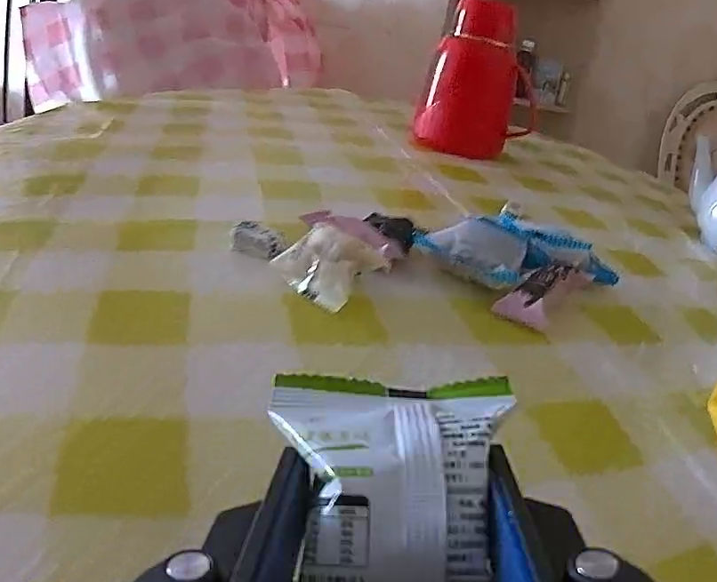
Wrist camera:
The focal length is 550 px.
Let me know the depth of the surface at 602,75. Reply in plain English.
Approximately 1.381 meters.

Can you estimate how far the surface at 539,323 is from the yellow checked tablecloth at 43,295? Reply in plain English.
Somewhere around 0.320 meters.

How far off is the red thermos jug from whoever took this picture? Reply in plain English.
The camera is 0.706 meters from the red thermos jug.

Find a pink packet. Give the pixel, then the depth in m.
536,295, 0.359 meters

